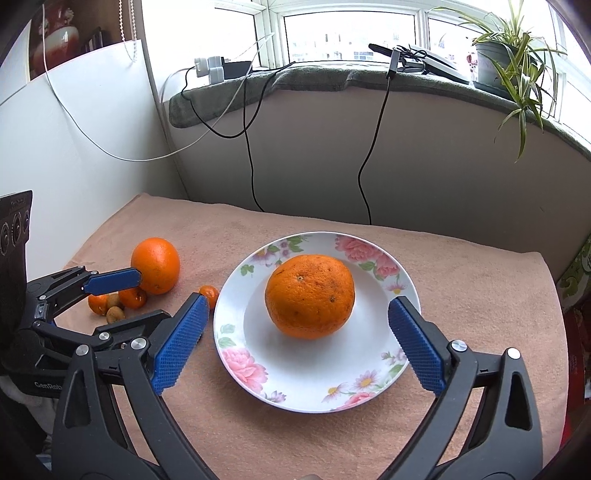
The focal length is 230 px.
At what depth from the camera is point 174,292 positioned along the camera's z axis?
24.2 centimetres

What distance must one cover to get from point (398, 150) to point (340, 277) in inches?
10.84

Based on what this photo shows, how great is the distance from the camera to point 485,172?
289 mm

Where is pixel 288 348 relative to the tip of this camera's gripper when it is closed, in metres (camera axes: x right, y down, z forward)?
(-0.009, 0.064, 0.052)

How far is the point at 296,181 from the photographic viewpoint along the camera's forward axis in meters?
0.445

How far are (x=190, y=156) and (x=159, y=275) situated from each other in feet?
1.301

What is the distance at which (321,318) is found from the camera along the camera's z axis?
156mm

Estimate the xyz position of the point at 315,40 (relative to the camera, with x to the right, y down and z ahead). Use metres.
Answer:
(0.091, -0.948, 0.818)

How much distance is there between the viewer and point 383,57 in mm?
778

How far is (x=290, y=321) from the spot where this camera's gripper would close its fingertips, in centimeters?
4.2

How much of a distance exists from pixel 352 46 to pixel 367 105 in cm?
85.9

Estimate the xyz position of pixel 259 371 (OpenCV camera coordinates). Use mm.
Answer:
(-29, 108, 153)

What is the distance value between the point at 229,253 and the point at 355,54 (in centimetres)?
109.9

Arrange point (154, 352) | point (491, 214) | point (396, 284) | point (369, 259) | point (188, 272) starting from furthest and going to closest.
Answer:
point (491, 214) > point (188, 272) > point (369, 259) > point (396, 284) > point (154, 352)

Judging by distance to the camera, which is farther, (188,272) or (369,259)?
(188,272)

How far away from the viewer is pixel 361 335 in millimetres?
182

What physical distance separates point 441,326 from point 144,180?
63.7 cm

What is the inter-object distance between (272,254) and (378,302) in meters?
0.119

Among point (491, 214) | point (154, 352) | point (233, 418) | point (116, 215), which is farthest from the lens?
point (116, 215)

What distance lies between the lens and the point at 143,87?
1.223 feet

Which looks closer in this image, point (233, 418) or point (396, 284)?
point (233, 418)

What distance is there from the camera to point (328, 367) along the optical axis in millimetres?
161

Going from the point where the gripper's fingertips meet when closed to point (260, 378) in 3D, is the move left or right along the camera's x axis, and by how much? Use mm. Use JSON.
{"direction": "left", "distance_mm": 29}

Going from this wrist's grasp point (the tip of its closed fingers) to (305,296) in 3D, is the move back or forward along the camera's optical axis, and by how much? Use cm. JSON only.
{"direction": "forward", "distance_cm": 3.0}

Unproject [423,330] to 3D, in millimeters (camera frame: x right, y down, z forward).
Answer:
(52, 40, 76)

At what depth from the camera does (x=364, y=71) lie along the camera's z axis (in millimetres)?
275

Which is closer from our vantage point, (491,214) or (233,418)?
(233,418)
